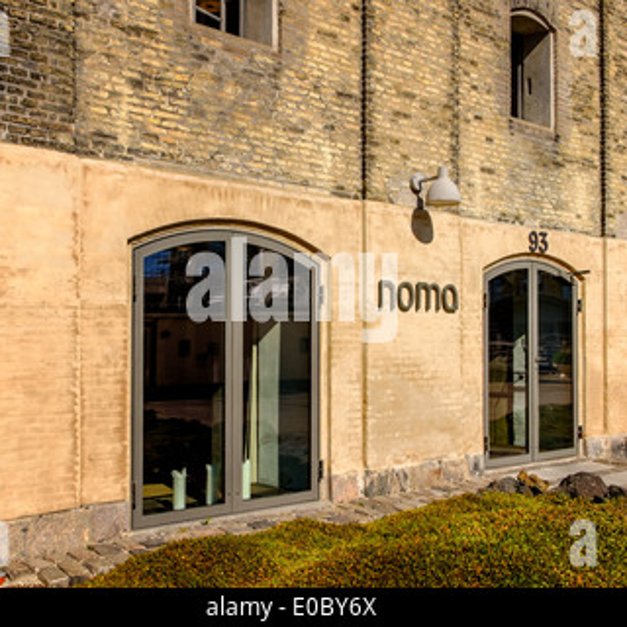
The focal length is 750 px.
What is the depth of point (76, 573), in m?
5.43
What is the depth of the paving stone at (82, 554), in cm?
584.4
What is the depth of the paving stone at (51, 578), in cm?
529.7
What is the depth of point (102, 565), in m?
5.54
